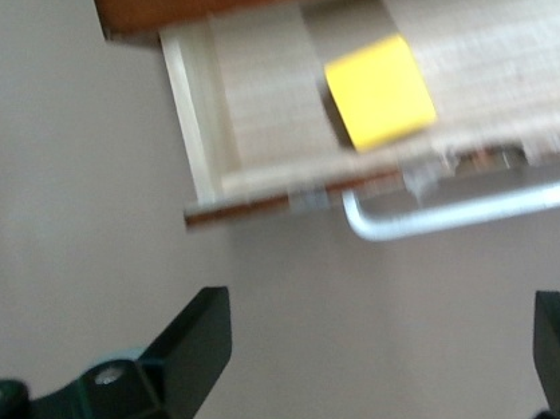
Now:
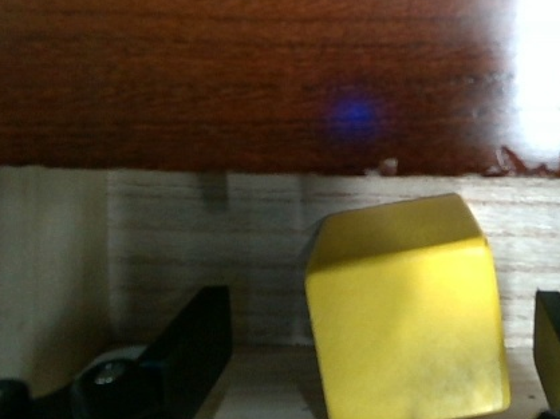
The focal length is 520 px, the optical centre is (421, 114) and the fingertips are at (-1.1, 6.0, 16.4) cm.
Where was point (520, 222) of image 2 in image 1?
[436, 42]
